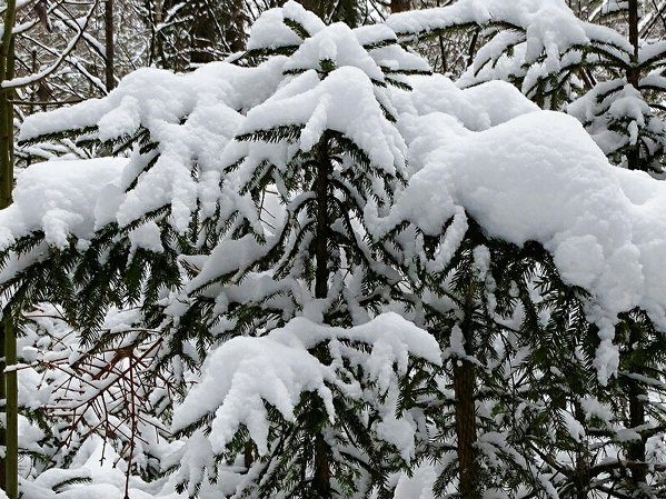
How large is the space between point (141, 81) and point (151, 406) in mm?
1370

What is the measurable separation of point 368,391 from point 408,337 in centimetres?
18

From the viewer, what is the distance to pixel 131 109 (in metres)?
2.05

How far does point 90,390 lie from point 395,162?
1.38m

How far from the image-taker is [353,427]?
2.10 metres

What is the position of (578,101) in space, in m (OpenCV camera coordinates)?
(0.91, -0.55, 3.03)

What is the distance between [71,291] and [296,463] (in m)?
0.72

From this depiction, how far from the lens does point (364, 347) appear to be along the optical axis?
214 cm

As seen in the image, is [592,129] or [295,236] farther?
[592,129]

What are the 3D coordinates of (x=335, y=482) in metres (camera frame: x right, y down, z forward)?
(0.01, 0.70, 2.45)

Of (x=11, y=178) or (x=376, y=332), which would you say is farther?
(x=11, y=178)

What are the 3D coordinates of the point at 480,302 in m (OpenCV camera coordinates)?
(0.43, 0.15, 2.35)

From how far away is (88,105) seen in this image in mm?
2088

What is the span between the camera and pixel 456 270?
85.6 inches

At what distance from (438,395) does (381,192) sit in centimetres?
70

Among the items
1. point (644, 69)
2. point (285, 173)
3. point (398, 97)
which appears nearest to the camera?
point (285, 173)

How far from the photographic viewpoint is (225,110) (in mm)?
2099

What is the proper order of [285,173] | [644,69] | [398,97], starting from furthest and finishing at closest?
[644,69] > [398,97] > [285,173]

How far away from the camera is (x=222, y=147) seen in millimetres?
2031

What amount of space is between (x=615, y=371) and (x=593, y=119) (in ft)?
3.97

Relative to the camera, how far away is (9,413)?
2526 mm

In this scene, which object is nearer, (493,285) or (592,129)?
(493,285)

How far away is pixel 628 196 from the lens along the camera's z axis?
2.21 metres
